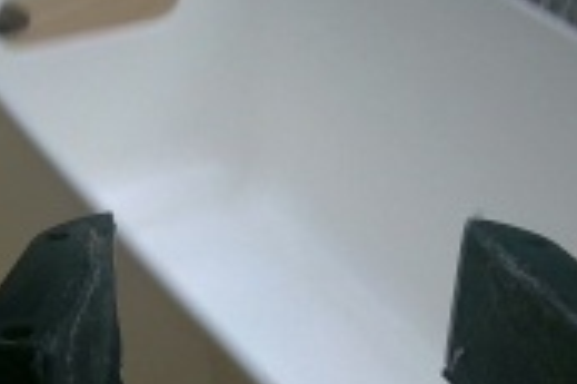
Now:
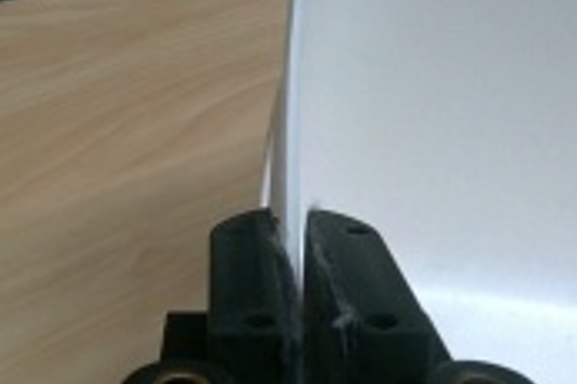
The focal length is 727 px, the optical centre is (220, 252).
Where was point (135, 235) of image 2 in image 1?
out of view
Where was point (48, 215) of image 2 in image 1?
out of view
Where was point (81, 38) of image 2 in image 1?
out of view
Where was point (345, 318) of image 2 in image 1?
on the gripper
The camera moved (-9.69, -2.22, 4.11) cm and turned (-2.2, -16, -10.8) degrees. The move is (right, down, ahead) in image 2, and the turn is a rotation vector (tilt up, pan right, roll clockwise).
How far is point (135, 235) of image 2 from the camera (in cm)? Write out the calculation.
Same point in image 1: out of view, so can't triangulate
Depth ≈ 28.6 cm
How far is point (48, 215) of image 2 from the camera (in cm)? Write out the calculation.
Same point in image 1: out of view, so can't triangulate
Depth ≈ 28.9 cm
